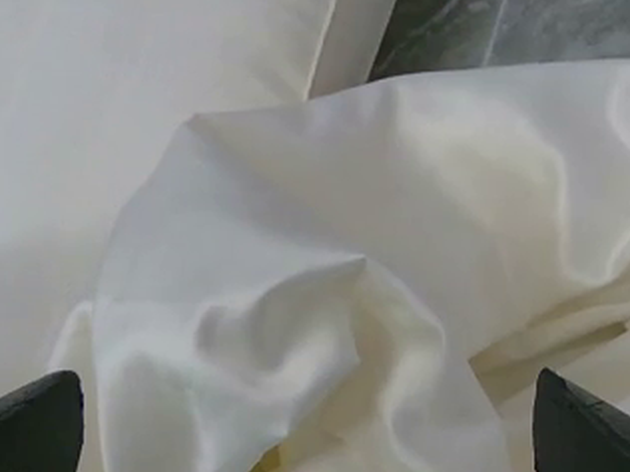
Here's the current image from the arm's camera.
From where this photo was taken, how far away is point column 539, row 353, in mm?

About 278 millimeters.

From where this photo was taken, how far away is point column 351, row 22, in mm?

About 319 millimeters.

From where this photo was taken, how far away is point column 519, row 365, in mm?

About 279 millimeters.

From where this photo was taken, how far away is point column 539, row 359, in mm?

About 278 millimeters.

From where this photo was taken, how far away is point column 116, row 104, in mm?

About 328 millimeters.

From where this photo was taken, how far away is point column 353, row 291, in mm?

About 206 millimeters.

How far apart, point to point, are point column 60, row 363 and point column 351, row 22, in mm?

About 172 millimeters.

